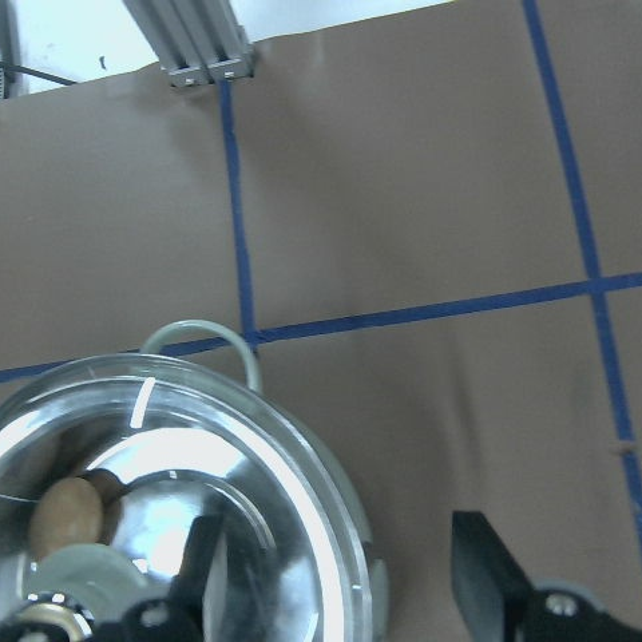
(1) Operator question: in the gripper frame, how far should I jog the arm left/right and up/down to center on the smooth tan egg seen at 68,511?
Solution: left 14.8 centimetres and down 7.7 centimetres
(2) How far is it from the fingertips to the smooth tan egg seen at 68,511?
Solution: ~26.8 centimetres
